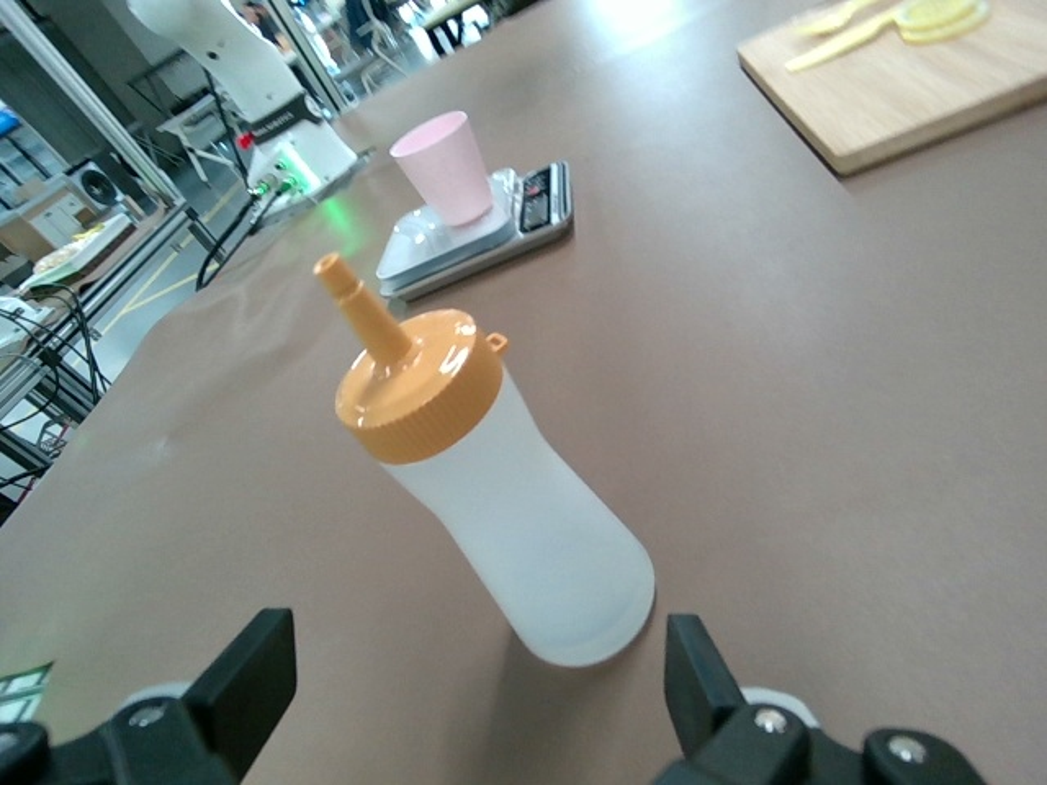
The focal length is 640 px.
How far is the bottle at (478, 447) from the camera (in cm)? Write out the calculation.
True size ≈ 4.8 cm
Edge pixels: (417, 499), (528, 407)
Apparent size = √((528 − 417)² + (499 − 407)²) = 144 px
Depth = focal length × true size ÷ apparent size = 640 × 4.8 ÷ 144 = 21.3 cm
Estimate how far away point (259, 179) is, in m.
1.129
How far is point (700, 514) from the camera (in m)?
0.302
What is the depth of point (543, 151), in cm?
77.2
